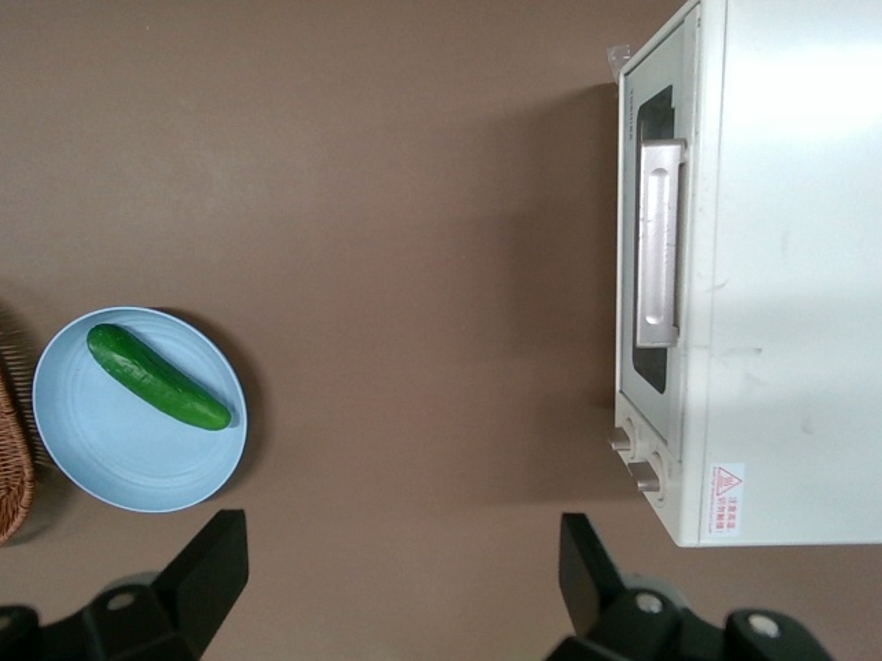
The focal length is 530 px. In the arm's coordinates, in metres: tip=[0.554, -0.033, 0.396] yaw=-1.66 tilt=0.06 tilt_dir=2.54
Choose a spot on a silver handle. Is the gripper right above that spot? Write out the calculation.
Silver handle: pixel (663, 157)
Going straight down, the gripper lands at: (450, 312)
Error right in the picture ≈ 0.141 m
Error up in the picture ≈ 0.125 m
Picture right, in the arm's axes = (cos(yaw), sin(yaw)) = (cos(-1.66), sin(-1.66)) = (-0.089, -0.996)
Picture up, in the arm's axes = (-sin(yaw), cos(yaw)) = (0.996, -0.089)
Move = error right × picture right + error up × picture up = 0.141 × (-0.089, -0.996) + 0.125 × (0.996, -0.089) = (0.112, -0.152) m
Goal = tip + move = (0.554, -0.033) + (0.112, -0.152) = (0.666, -0.185) m
Distance to move = √(0.112² + (-0.152)²) = 0.189 m
Lined up (within 0.02 m)? 0.189 ≥ 0.02, so no
